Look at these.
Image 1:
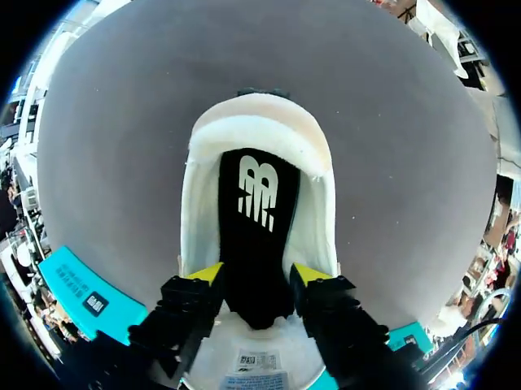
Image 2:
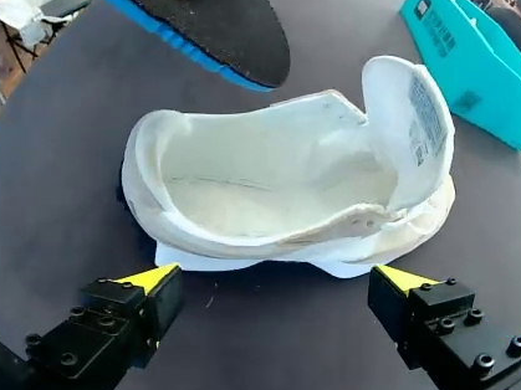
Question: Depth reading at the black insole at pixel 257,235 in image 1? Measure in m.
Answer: 0.137 metres

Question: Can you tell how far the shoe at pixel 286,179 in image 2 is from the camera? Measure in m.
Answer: 0.185 metres

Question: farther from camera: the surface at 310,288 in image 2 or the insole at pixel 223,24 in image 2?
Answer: the surface at 310,288 in image 2

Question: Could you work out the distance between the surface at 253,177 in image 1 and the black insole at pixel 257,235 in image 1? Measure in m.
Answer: 0.047 metres

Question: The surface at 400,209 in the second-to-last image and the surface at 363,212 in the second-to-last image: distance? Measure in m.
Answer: 0.063 metres

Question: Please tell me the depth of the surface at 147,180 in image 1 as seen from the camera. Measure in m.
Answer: 0.173 metres

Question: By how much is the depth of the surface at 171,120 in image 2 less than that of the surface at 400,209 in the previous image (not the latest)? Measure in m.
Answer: 0.041 metres

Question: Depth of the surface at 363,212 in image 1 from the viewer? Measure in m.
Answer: 0.170 metres

